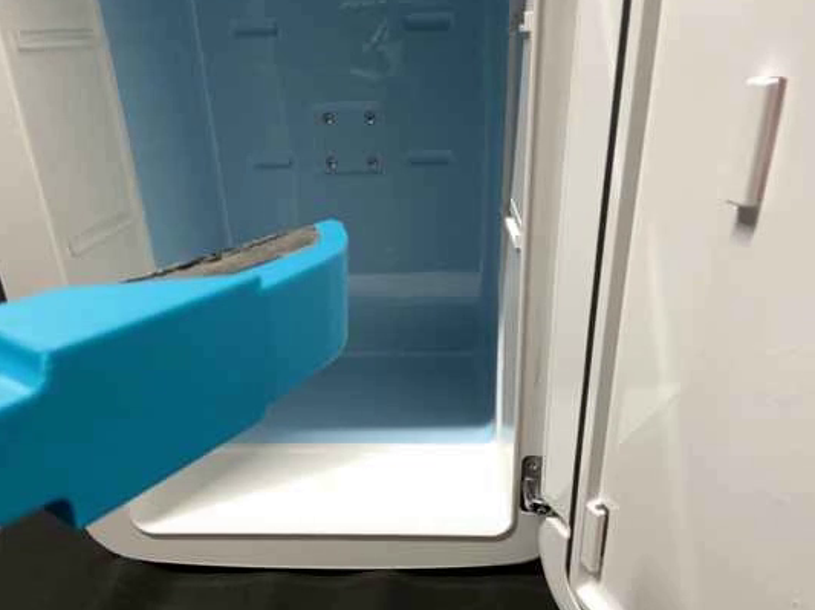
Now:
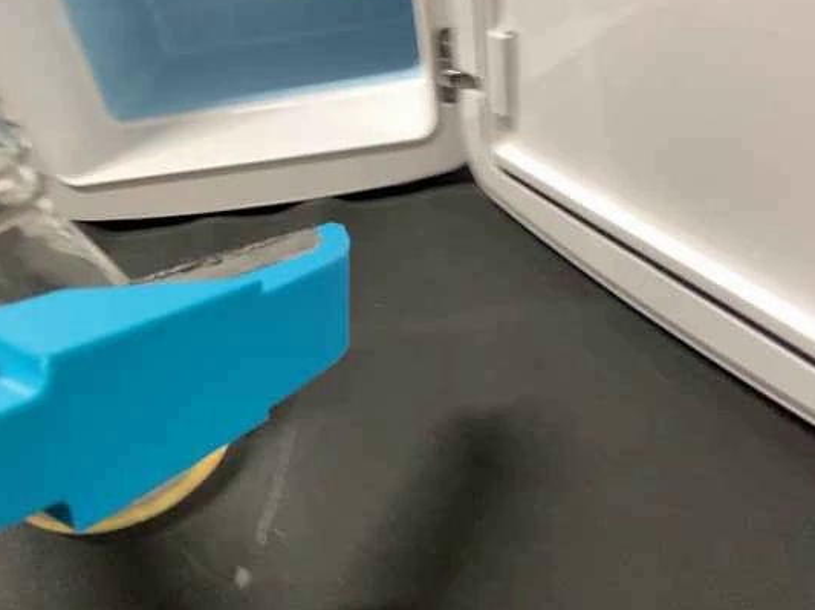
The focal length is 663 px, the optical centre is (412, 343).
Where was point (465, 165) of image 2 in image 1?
[535, 561]
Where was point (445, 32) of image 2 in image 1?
[534, 459]
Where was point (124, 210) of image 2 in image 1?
[183, 556]
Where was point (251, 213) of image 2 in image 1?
[310, 572]
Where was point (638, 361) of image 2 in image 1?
out of view
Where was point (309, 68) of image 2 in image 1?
[383, 405]
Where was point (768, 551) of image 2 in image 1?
out of view
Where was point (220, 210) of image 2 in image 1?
[280, 567]
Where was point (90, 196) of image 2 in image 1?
[154, 540]
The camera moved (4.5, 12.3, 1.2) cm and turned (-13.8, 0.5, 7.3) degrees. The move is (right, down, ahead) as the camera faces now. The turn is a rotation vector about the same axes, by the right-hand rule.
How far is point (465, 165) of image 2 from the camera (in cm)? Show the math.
Match in image 1: (535, 561)
Lens distortion: small
Corrected for the turn = (535, 561) rotated by (13.8, -0.5, -7.3) degrees = (539, 378)
Disparity in y = 378 - 165 = 213 px
Pixels from centre = 378 - 343 = 35 px
Depth = (focal length · move down - pixels from centre · move ahead) / disparity = (663 · 12.3 - 35 · 1.2) / 213 = (8154.9 - 42) / 213 = 8112.9 / 213 = 38.1 cm
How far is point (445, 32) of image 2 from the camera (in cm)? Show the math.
Match in image 1: (534, 459)
Lens distortion: small
Corrected for the turn = (534, 459) rotated by (13.8, -0.5, -7.3) degrees = (530, 283)
Disparity in y = 283 - 32 = 251 px
Pixels from centre = 283 - 343 = -60 px
Depth = (focal length · move down - pixels from centre · move ahead) / disparity = (663 · 12.3 - (-60) · 1.2) / 251 = (8154.9 - (-72)) / 251 = 8226.9 / 251 = 32.8 cm
